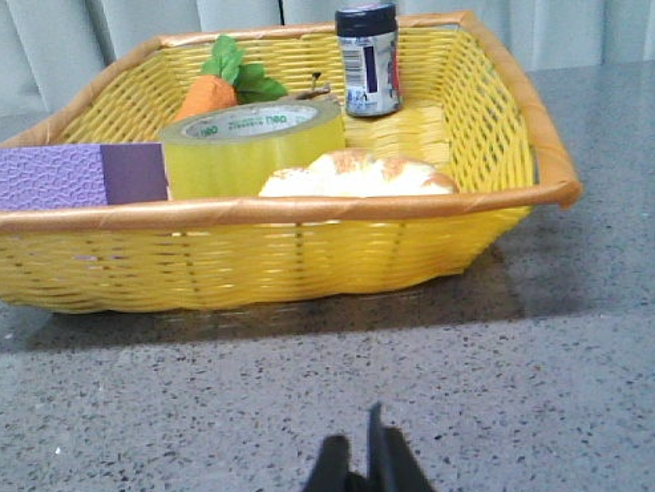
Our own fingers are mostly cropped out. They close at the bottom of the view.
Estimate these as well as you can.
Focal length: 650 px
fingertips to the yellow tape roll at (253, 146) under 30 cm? Yes.
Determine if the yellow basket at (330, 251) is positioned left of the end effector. Yes.
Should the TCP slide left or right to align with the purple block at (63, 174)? left
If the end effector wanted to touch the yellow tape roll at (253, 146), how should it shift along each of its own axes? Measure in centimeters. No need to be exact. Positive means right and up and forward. -5, 3, 25
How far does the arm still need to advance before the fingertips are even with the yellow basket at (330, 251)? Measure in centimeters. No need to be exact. 17
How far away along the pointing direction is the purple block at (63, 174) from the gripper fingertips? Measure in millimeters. 194
